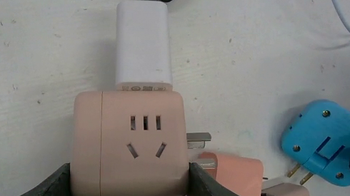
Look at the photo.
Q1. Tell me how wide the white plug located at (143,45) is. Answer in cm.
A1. 2.9cm

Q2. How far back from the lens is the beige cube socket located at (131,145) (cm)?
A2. 13.2cm

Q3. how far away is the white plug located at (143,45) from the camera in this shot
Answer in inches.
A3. 6.1in

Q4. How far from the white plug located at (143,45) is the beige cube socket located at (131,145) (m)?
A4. 0.058m

